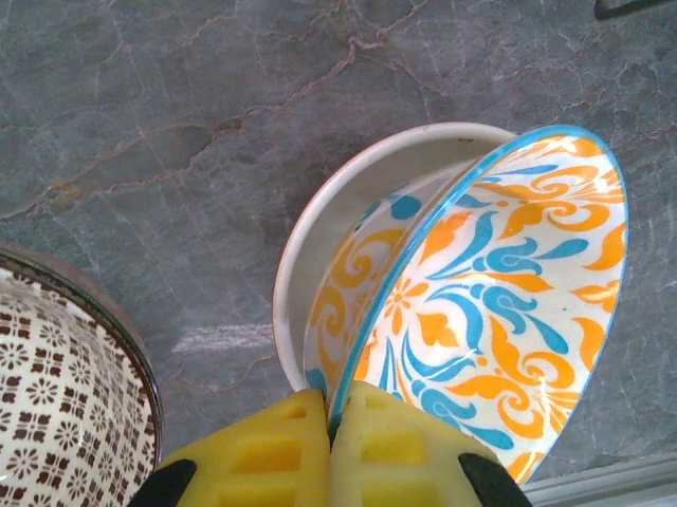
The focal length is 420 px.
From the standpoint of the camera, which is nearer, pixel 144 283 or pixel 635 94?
pixel 144 283

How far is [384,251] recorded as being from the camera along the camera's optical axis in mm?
82

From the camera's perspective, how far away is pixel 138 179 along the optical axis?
159mm

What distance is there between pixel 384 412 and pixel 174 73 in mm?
140

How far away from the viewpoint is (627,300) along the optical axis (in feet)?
0.78

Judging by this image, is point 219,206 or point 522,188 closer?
point 522,188

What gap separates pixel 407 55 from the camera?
171mm

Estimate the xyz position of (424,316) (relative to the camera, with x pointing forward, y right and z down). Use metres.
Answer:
(0.157, 0.034, 0.023)

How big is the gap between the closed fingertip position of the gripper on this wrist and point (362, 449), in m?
0.03

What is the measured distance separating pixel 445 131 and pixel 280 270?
65mm

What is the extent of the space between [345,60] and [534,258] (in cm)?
10.5

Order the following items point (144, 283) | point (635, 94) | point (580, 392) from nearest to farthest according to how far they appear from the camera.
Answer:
point (580, 392) < point (144, 283) < point (635, 94)

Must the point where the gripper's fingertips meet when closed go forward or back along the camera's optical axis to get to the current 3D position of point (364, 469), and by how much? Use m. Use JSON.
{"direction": "back", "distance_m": 0.034}

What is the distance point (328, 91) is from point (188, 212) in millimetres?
74

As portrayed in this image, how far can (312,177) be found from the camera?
175 mm

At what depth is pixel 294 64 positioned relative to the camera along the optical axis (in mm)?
162

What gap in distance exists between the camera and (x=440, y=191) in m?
0.08

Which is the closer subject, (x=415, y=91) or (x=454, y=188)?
(x=454, y=188)

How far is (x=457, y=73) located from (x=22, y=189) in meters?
0.18

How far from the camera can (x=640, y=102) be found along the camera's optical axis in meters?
0.20

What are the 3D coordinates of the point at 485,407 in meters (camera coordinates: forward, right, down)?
(0.153, 0.056, 0.057)

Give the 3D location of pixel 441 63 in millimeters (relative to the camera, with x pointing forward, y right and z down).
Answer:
(175, 46, -81)

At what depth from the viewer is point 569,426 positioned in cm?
25.1

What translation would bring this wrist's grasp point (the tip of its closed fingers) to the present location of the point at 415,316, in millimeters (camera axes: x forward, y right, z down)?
(61, 29, -12)

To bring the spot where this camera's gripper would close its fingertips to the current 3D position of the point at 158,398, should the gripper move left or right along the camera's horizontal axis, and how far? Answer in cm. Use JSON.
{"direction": "left", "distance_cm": 5.2}

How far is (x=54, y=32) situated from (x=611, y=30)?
0.23 metres

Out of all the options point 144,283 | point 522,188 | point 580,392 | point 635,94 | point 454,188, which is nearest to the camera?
point 454,188
